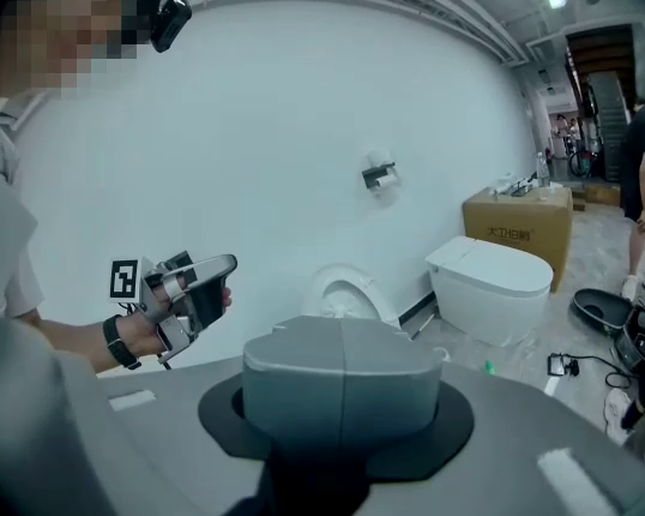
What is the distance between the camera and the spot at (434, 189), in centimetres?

About 109.4 centimetres.

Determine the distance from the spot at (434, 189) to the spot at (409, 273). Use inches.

About 24.7 inches.

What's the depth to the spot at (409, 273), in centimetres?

About 116.8 centimetres.

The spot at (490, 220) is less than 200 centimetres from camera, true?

Yes.

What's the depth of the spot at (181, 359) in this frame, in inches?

About 32.7 inches.

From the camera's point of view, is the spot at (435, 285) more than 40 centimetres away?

Yes.

